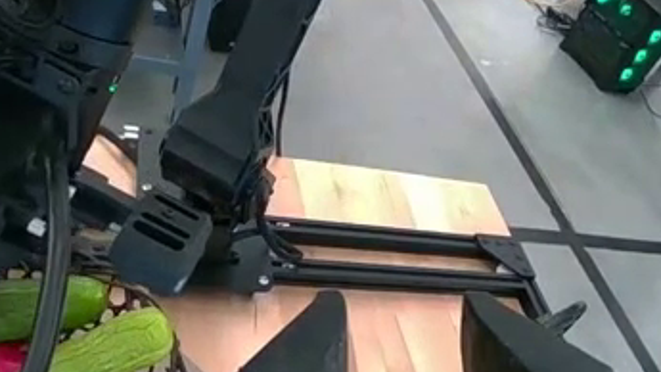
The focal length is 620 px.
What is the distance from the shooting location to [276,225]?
62.9 centimetres

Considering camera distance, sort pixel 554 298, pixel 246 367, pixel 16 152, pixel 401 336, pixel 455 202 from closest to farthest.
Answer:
pixel 246 367 < pixel 16 152 < pixel 401 336 < pixel 455 202 < pixel 554 298

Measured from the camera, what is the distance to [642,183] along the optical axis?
2875 mm

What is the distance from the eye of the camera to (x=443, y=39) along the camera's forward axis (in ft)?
10.85

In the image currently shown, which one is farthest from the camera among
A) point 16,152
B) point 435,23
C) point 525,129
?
point 435,23

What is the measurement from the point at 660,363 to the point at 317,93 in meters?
1.60

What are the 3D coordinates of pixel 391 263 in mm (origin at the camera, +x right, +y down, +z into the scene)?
(67, 85, 663)

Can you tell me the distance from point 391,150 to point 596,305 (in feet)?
3.07

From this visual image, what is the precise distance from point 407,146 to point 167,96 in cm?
93.0

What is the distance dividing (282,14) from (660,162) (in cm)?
312.0

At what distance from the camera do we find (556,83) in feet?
11.08

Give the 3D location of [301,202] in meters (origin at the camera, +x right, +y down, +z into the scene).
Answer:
(-0.032, 0.019, 0.697)

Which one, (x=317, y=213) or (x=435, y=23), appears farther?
(x=435, y=23)

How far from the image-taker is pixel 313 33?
2.90 m

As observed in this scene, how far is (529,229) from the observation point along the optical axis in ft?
7.61

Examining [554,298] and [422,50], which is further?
[422,50]

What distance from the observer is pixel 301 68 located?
103.58 inches

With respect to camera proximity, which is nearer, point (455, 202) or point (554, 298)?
point (455, 202)

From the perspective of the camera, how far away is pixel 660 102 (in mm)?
3659

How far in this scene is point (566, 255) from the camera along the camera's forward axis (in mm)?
2271

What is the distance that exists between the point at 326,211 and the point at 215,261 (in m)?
0.17

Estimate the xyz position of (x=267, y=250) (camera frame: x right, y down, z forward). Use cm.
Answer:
(-6.1, 6.3, 59.1)

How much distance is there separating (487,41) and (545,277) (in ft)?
5.82
